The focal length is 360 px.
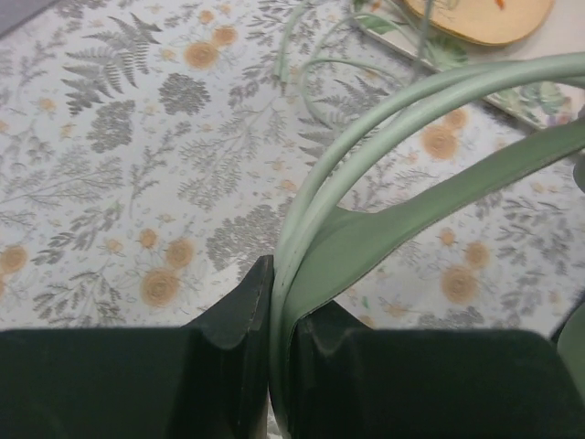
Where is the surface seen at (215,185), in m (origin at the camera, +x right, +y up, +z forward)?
(-0.080, 0.043, 0.409)

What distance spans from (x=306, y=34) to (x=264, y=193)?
223 mm

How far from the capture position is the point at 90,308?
0.371 meters

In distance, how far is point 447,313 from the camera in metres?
0.389

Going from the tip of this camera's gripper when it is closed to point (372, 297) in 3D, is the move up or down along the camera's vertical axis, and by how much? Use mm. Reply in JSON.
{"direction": "down", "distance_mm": 63}

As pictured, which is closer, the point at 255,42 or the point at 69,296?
the point at 69,296

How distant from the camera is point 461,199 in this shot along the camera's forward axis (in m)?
0.092

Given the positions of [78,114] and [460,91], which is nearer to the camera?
[460,91]

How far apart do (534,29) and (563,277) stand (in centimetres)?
30.9

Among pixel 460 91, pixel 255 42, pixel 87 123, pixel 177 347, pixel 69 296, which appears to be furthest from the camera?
pixel 255 42

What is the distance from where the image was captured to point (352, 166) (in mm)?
98

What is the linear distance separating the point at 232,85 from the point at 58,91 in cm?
20.8

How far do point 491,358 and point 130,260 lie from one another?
40.0cm

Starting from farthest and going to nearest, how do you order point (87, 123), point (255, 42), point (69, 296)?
point (255, 42)
point (87, 123)
point (69, 296)

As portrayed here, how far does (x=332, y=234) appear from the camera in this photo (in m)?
0.105

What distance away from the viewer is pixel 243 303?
9.5 centimetres

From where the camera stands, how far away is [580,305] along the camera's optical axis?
392 mm

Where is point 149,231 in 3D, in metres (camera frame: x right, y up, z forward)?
(-0.149, -0.010, 0.393)

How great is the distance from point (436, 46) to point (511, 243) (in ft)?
0.873

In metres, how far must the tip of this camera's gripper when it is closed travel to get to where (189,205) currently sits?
0.277

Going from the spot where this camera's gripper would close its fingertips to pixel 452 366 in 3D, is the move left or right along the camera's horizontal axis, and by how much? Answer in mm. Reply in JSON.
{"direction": "right", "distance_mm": 16}

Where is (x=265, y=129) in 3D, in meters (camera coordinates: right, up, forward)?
(-0.024, 0.111, 0.428)

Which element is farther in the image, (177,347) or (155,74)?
(155,74)

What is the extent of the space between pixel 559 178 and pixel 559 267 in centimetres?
11.0

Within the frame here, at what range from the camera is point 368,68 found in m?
0.455

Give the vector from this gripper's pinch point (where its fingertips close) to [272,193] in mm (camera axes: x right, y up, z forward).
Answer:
(-13, 51, 261)

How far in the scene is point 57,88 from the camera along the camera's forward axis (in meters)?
0.427
